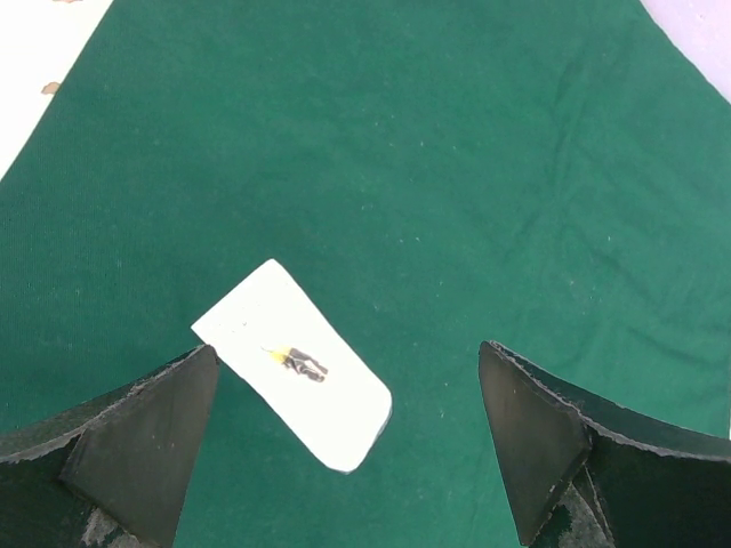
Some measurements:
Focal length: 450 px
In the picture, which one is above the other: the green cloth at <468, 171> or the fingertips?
the green cloth at <468, 171>

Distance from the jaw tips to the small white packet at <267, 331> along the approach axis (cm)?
5.3

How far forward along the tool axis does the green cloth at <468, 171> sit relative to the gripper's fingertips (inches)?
7.1

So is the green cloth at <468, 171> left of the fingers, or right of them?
right

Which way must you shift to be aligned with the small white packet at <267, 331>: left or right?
left

